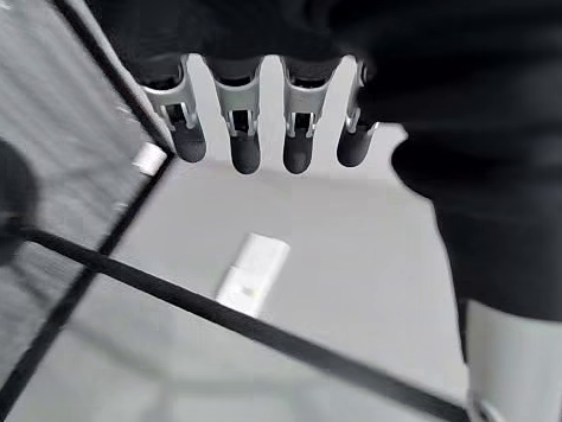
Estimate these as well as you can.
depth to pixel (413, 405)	26.4 centimetres
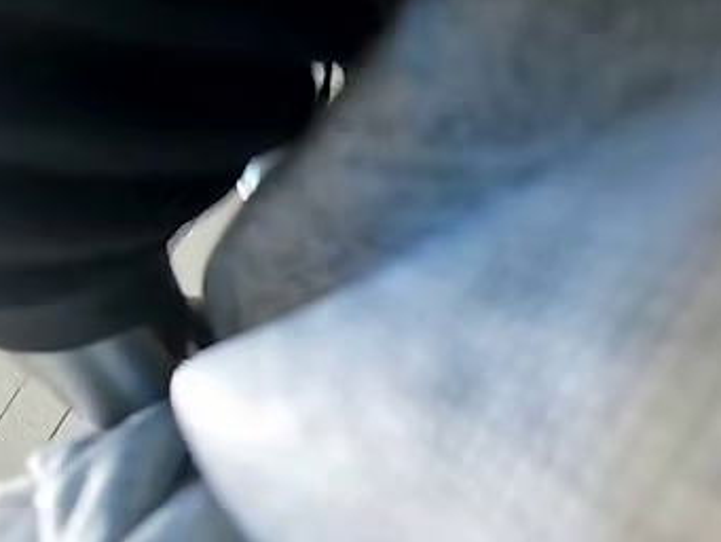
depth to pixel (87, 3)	6.4 centimetres
